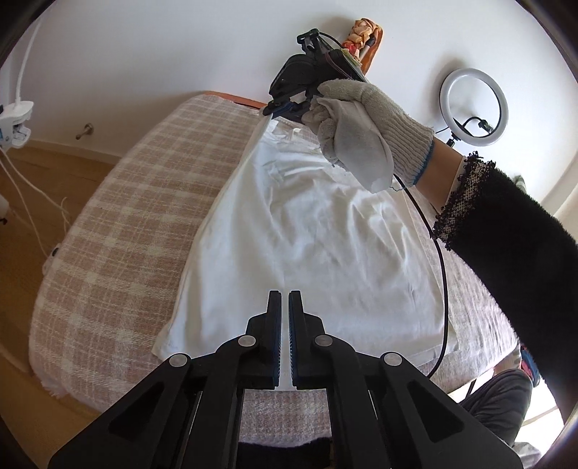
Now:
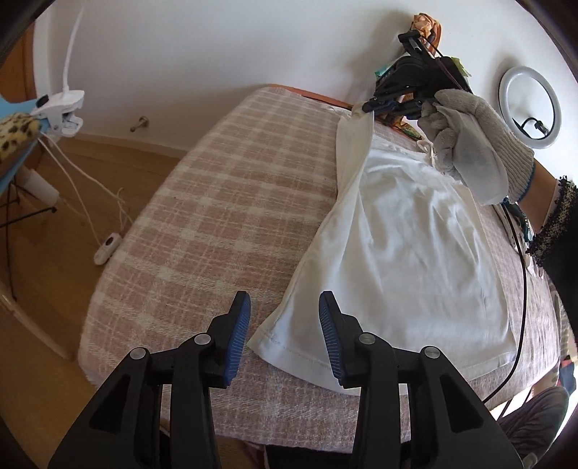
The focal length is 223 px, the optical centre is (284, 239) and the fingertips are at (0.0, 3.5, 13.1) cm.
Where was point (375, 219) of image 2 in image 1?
[285, 220]
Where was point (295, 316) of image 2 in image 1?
[188, 322]
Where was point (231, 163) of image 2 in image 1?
[152, 173]
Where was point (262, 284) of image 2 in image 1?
[169, 285]
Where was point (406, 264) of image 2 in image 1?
[316, 263]
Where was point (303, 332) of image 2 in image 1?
[194, 337]
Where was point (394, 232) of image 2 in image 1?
[304, 233]
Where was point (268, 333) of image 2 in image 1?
[165, 339]
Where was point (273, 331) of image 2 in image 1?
[169, 337]
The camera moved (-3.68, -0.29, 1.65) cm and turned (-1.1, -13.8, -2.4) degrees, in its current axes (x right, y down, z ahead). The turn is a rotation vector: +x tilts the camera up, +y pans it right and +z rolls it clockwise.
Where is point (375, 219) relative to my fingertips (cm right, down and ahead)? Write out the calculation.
Same point in image 1: (285, 220)
Lens distortion: too large to triangulate
Depth: about 21.9 cm
Right of the camera: about 9.5 cm
Down from the camera: about -2.1 cm
Offset = (right, down, depth) - fingertips = (9.5, -2.1, 21.9) - (0.0, 3.5, 13.1) = (9.5, -5.6, 8.8) cm
Between the fingers? no
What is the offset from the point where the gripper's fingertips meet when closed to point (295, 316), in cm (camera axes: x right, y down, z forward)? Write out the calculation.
Same point in image 1: (188, 322)
Lens distortion: too large to triangulate
Depth: about 14.5 cm
Right of the camera: about 0.7 cm
Down from the camera: about 5.2 cm
Offset = (right, down, depth) - fingertips = (0.7, 5.2, 14.5) - (0.0, 3.5, 13.1) = (0.7, 1.7, 1.4) cm
Between the fingers? no
